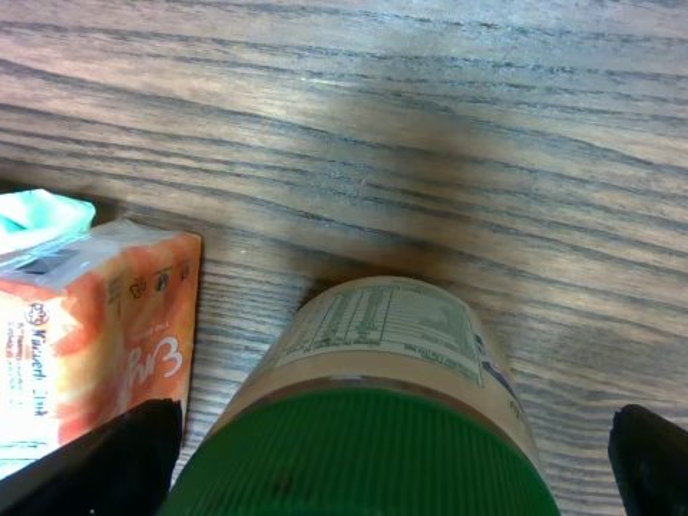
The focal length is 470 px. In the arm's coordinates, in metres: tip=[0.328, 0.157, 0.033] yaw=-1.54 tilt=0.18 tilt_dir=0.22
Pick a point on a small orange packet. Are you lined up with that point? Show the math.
Small orange packet: pixel (68, 310)
Going straight down, the gripper lands at: (402, 341)
Offset right in the picture ≈ -0.059 m
Offset up in the picture ≈ 0.027 m
Picture right, in the arm's axes = (cos(yaw), sin(yaw)) = (cos(-1.54), sin(-1.54)) = (0.031, -1.000)
Picture up, in the arm's axes = (-sin(yaw), cos(yaw)) = (1.000, 0.031)
Move = offset right × picture right + offset up × picture up = -0.059 × (0.031, -1.000) + 0.027 × (1.000, 0.031) = (0.025, 0.060) m
New position = tip + move = (0.328, 0.157) + (0.025, 0.060) = (0.353, 0.217) m
Length of the move = √(0.025² + 0.060²) = 0.065 m
Lined up (within 0.02 m)? 0.065 ≥ 0.02, so no
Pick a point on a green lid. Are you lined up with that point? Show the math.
Green lid: pixel (359, 450)
Going straight down, the gripper lands at: (402, 341)
Offset right in the picture ≈ -0.003 m
Offset up in the picture ≈ 0.017 m (measured in the arm's xy plane; from this camera angle, the point appears below the landing spot)
Picture right, in the arm's axes = (cos(yaw), sin(yaw)) = (cos(-1.54), sin(-1.54)) = (0.031, -1.000)
Picture up, in the arm's axes = (-sin(yaw), cos(yaw)) = (1.000, 0.031)
Move = offset right × picture right + offset up × picture up = -0.003 × (0.031, -1.000) + 0.017 × (1.000, 0.031) = (0.017, 0.004) m
New position = tip + move = (0.328, 0.157) + (0.017, 0.004) = (0.345, 0.161) m
Length of the move = √(0.017² + 0.004²) = 0.017 m
Lined up (within 0.02 m)? 0.017 < 0.02, so yes
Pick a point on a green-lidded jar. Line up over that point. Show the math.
Green-lidded jar: pixel (370, 424)
Going straight down, the gripper lands at: (402, 341)
Offset right in the picture ≈ -0.002 m
Offset up in the picture ≈ 0.017 m (measured in the arm's xy plane; from this camera angle, the point appears below the landing spot)
Picture right, in the arm's axes = (cos(yaw), sin(yaw)) = (cos(-1.54), sin(-1.54)) = (0.031, -1.000)
Picture up, in the arm's axes = (-sin(yaw), cos(yaw)) = (1.000, 0.031)
Move = offset right × picture right + offset up × picture up = -0.002 × (0.031, -1.000) + 0.017 × (1.000, 0.031) = (0.017, 0.003) m
New position = tip + move = (0.328, 0.157) + (0.017, 0.003) = (0.345, 0.160) m
Length of the move = √(0.017² + 0.003²) = 0.017 m
Lined up to begin with (within 0.02 m)? 0.017 < 0.02, so yes
